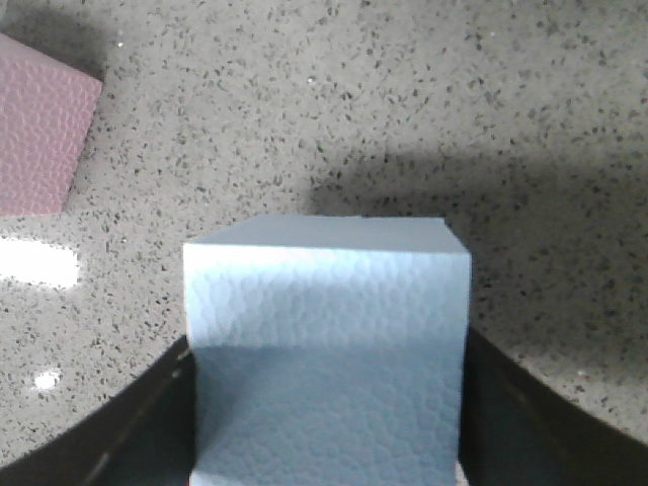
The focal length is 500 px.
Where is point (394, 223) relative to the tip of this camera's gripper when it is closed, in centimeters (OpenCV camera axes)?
(1.8, -3.4, 2.8)

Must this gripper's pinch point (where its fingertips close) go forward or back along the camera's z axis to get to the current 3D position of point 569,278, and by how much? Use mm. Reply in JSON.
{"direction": "forward", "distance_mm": 49}

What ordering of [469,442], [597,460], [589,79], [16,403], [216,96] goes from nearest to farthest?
1. [597,460]
2. [469,442]
3. [589,79]
4. [216,96]
5. [16,403]

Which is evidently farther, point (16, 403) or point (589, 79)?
point (16, 403)

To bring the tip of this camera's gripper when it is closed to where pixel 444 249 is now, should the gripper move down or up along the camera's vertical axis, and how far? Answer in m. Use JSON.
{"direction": "up", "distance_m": 0.028}

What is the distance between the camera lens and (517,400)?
8.1 cm

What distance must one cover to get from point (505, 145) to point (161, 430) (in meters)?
0.136

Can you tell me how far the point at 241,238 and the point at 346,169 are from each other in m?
0.076

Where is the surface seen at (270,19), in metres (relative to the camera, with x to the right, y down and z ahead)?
(-0.019, -0.078, 0.185)

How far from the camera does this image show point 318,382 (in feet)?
0.347

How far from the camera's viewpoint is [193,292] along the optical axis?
107 mm

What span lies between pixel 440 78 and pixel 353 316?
0.103 m

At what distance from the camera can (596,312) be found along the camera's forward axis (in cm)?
16.4

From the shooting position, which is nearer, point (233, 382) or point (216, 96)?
point (233, 382)

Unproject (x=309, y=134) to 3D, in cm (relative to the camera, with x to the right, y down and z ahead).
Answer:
(-0.4, -3.6, 18.5)

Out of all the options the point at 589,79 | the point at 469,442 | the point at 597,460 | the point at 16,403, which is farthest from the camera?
the point at 16,403

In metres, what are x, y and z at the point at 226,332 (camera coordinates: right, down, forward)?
(-0.020, 0.022, 0.107)

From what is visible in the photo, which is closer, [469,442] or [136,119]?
[469,442]

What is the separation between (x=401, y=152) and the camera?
176mm

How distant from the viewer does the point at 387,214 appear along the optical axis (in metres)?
0.179

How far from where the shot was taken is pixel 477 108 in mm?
168

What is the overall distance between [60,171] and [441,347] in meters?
0.173

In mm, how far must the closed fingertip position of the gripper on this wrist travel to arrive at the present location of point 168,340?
114

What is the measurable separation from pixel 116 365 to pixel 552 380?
172 millimetres

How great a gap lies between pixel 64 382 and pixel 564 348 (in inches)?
8.09

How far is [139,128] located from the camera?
204mm

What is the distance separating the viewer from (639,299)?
0.160 m
